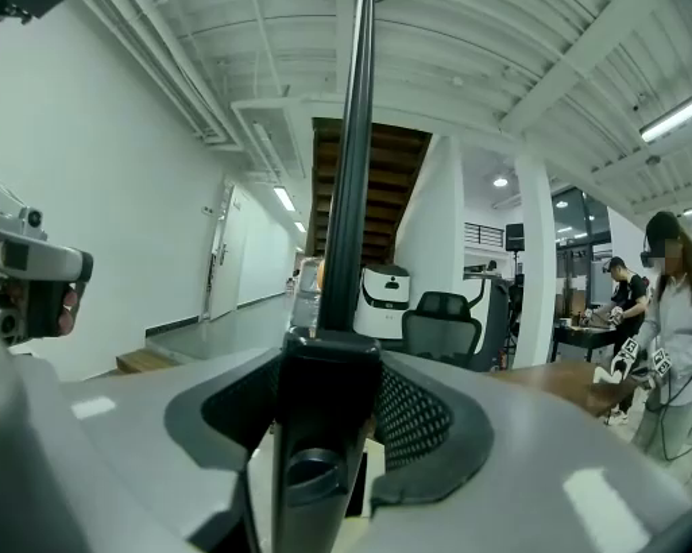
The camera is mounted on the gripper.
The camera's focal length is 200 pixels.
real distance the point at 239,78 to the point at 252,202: 2.38 m.
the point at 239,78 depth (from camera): 1.25 m.
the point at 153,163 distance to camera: 1.23 m.
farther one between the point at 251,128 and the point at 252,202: The point at 252,202.
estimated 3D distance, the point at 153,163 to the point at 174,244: 0.92 m.
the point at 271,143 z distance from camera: 2.02 m.
